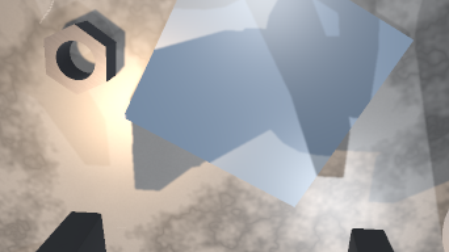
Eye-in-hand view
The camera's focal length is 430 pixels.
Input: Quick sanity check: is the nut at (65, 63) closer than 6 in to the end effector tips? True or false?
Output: True
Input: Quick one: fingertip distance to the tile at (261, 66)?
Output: Roughly 5.8 cm
